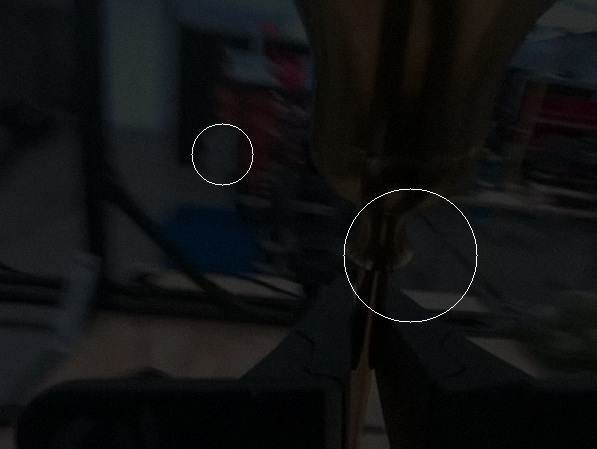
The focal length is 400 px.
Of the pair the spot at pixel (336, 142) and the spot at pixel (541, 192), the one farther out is the spot at pixel (541, 192).
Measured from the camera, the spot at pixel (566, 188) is 259.3cm away.
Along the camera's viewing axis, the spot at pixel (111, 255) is 68.9cm out.
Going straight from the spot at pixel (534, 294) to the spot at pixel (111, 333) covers 291.5cm.
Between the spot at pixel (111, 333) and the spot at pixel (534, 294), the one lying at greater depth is the spot at pixel (534, 294).
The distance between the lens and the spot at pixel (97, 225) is 65.7cm.
